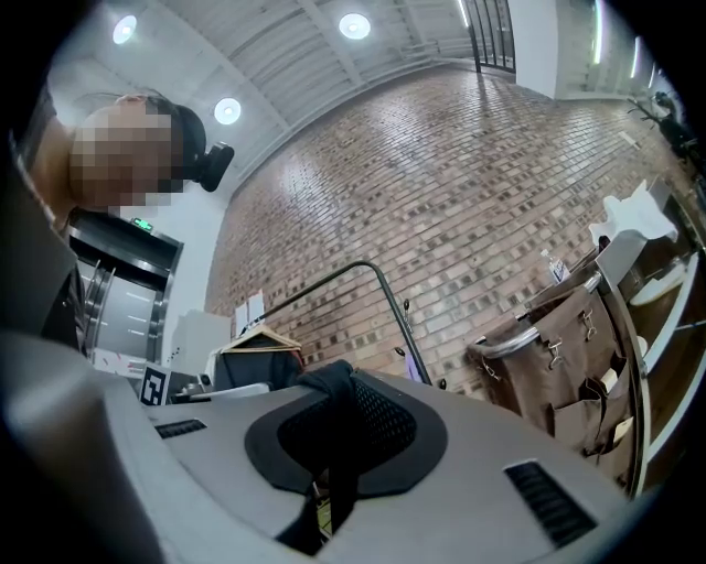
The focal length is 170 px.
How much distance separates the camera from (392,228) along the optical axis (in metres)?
0.955

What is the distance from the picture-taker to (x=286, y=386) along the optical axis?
75.4 centimetres

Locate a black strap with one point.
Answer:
(334, 464)

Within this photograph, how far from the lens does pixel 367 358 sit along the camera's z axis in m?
0.773

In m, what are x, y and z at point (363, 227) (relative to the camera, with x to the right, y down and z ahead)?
(0.064, -0.344, 1.050)

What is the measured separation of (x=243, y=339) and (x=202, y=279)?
2211 mm

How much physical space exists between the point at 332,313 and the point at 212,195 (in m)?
4.034

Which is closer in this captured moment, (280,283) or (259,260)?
(280,283)

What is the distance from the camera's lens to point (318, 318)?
97.6 centimetres

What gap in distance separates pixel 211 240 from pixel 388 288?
3.362 metres

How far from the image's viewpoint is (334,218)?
1.201 metres

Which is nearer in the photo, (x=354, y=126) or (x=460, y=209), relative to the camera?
(x=460, y=209)

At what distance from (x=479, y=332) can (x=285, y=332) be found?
1.114m

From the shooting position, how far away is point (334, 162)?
1.525 meters

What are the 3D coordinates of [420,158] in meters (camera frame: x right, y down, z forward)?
(0.510, -0.930, 1.047)

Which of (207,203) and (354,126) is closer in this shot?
(354,126)

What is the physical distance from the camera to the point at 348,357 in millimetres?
819

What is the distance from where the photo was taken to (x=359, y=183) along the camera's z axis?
122.7 cm
